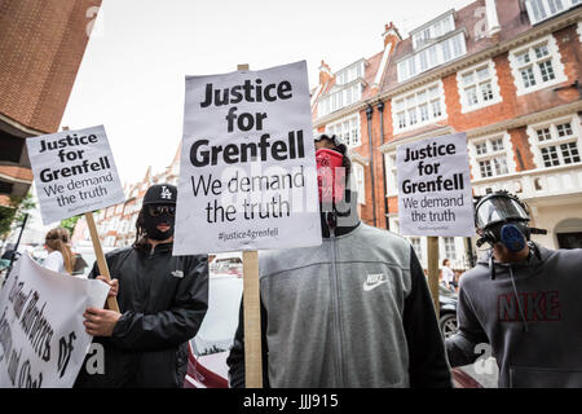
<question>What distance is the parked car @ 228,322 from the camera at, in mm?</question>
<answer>The camera is 2153 mm from the parked car @ 228,322.</answer>
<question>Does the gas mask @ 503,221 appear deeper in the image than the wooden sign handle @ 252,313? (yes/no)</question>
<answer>yes</answer>
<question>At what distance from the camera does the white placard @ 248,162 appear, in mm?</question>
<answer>Approximately 974 mm.</answer>
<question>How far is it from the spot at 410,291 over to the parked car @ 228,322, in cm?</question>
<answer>Roughly 149.1 cm.</answer>
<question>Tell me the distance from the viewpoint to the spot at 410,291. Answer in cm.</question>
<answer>Estimated at 101.5 cm.</answer>
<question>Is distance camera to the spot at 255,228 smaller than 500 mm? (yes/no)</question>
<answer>no</answer>
